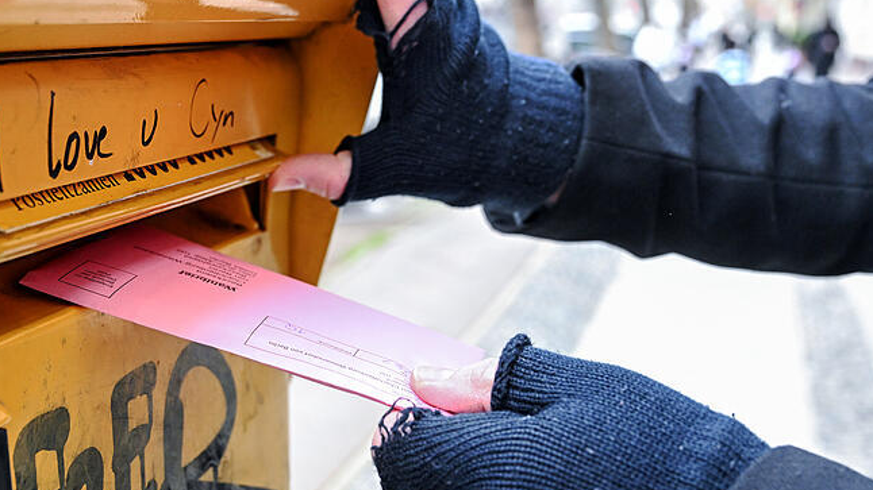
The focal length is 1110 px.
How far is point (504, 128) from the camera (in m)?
0.55
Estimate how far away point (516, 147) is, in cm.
55.8
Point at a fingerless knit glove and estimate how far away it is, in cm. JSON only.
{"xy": [461, 105], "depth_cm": 53.3}
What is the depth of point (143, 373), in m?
0.43
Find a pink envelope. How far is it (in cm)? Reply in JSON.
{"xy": [247, 312], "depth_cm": 42.0}
